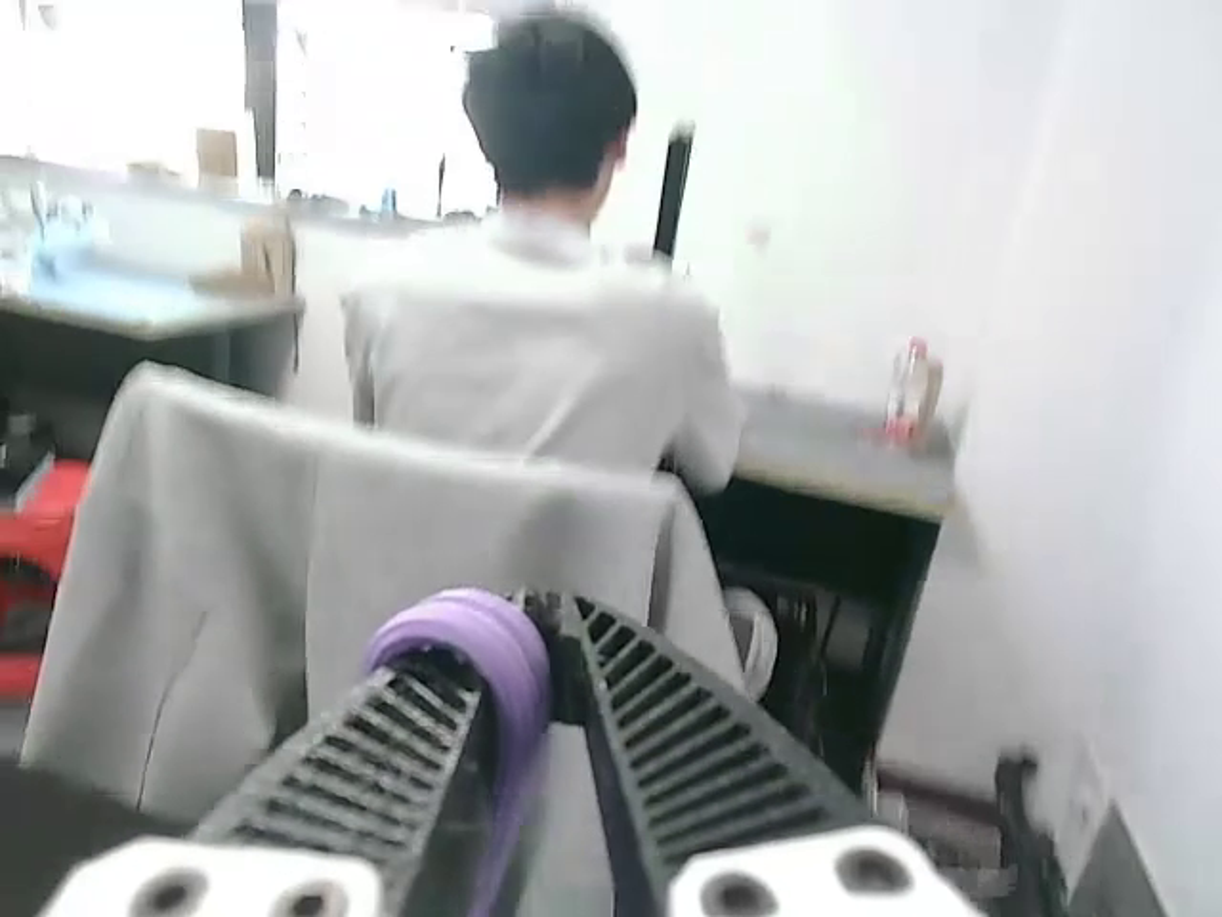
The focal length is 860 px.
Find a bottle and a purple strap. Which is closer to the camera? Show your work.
Bottle: pixel (919, 373), depth: about 167.0 cm
Purple strap: pixel (468, 631), depth: about 11.8 cm
Comparison: 11.8 < 167.0
Closer: purple strap
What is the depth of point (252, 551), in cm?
70.7
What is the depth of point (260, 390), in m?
2.436
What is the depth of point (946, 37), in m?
1.644
